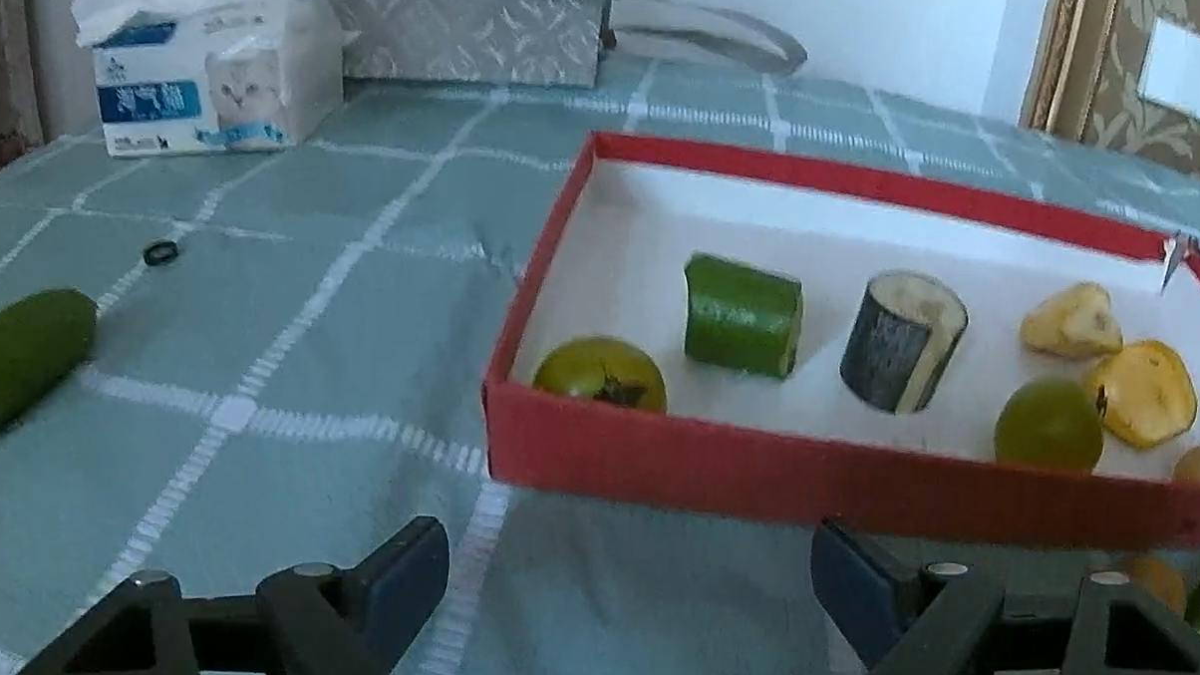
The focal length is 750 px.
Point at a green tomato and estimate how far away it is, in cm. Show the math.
Location: (600, 371)
Edge pixels: (544, 359), (662, 380)
Size in pixels = √((662 - 544)² + (380 - 359)²) = 120 px
True size ≈ 3.0 cm
Depth = focal length · true size / size in pixels = 750 · 3.0 / 120 = 18.8 cm
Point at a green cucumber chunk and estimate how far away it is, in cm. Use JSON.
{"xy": [742, 313], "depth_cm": 22.6}
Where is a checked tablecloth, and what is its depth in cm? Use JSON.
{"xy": [291, 246], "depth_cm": 28.7}
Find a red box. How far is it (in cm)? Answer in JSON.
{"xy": [919, 491], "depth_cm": 17.8}
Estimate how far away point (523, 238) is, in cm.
31.0
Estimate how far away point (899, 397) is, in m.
0.230
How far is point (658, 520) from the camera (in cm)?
19.2
